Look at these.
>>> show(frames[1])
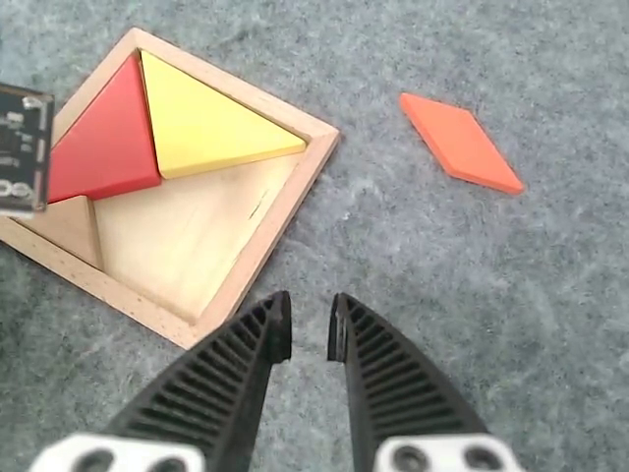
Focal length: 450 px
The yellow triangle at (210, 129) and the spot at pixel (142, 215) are 5.2 cm apart.
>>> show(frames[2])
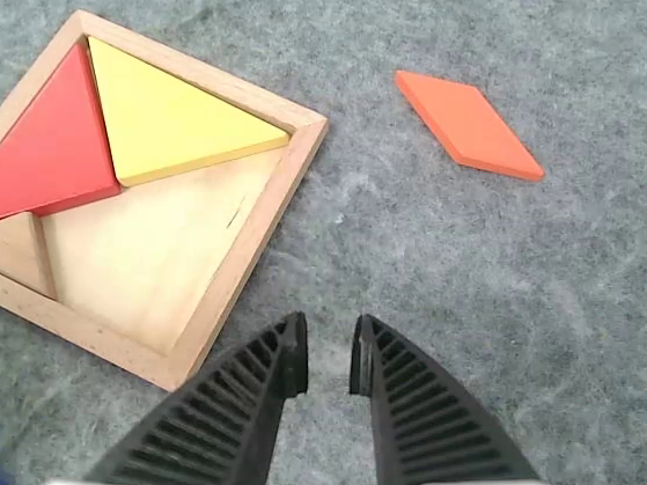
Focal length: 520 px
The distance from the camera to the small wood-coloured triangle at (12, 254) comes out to 19.9 cm.
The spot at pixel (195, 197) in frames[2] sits 21.3 cm from the camera.
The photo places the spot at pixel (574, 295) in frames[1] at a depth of 20.5 cm.
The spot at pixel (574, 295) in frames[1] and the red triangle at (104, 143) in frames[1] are 22.9 cm apart.
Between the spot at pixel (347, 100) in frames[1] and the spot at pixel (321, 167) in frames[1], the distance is 4.1 cm.
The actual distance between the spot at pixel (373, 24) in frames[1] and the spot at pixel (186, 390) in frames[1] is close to 22.5 cm.
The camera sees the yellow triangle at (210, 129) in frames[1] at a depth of 21.4 cm.
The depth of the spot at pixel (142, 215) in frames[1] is 20.8 cm.
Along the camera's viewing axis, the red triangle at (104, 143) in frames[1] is 21.0 cm out.
